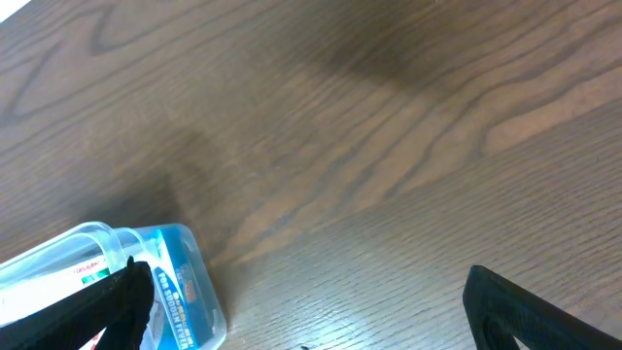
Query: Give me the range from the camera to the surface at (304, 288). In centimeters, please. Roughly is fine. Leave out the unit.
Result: 26
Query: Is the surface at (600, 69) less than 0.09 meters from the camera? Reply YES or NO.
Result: NO.
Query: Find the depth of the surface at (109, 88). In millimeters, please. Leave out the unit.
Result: 310
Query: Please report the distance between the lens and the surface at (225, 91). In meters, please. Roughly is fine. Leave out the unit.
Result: 0.28
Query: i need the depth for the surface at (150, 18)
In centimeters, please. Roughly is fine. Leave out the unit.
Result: 30
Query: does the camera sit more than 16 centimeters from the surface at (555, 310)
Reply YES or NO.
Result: NO.
